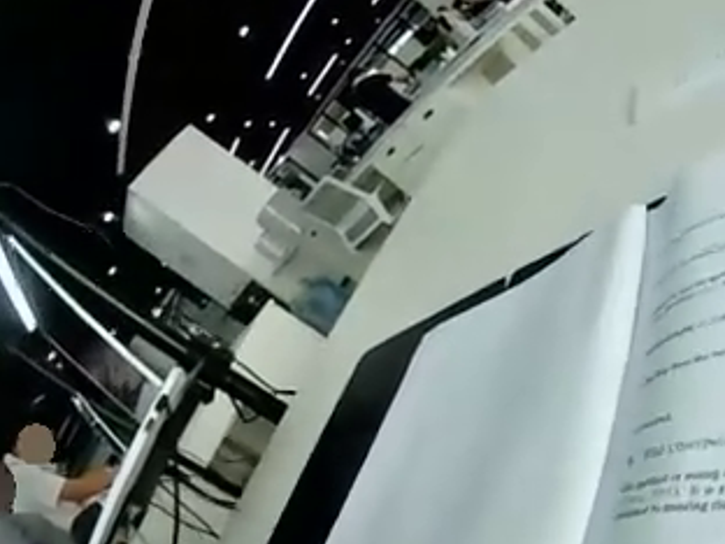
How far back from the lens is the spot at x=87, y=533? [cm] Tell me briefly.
55.1 cm.
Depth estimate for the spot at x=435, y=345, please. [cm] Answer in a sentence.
I'd say 30.4 cm.
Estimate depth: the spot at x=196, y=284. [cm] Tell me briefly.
486.3 cm.
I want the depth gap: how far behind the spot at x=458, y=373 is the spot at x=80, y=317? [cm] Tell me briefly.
Roughly 19.9 cm farther from the camera.
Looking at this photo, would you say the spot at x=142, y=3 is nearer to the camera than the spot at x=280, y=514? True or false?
false
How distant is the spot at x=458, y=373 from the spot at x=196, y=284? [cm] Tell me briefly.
Roughly 493.8 cm in a straight line.
